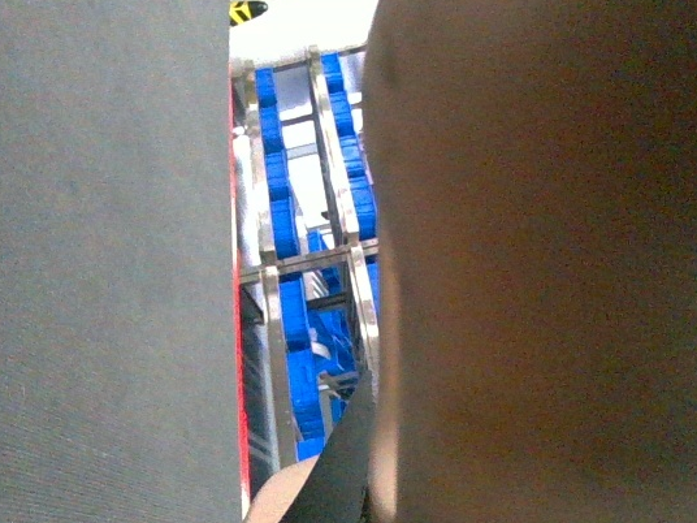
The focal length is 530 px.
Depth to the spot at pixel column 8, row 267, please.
around 306 millimetres

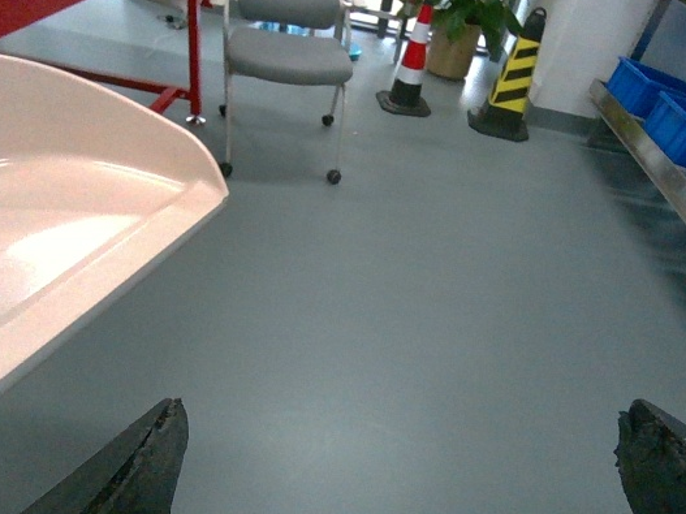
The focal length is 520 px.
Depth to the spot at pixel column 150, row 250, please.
around 257 millimetres

